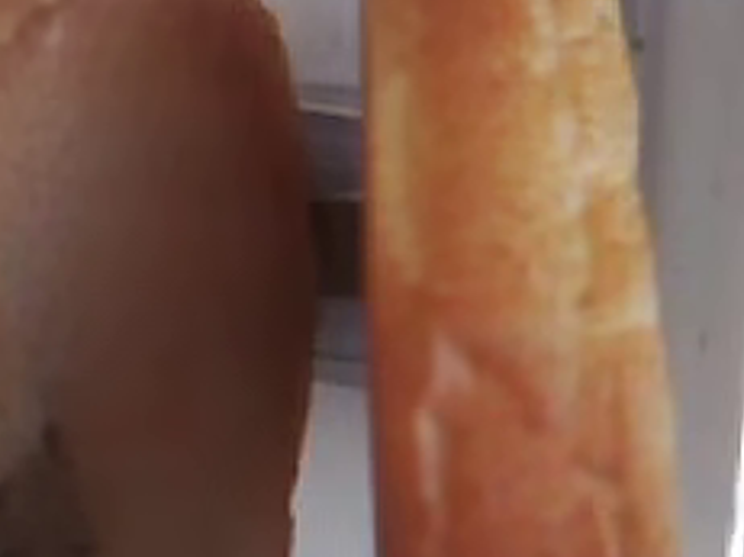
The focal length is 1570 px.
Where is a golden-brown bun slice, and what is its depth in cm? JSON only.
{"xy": [513, 330], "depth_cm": 9.4}
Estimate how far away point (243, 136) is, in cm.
15.9
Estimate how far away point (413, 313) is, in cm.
9.6
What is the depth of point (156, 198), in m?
0.140
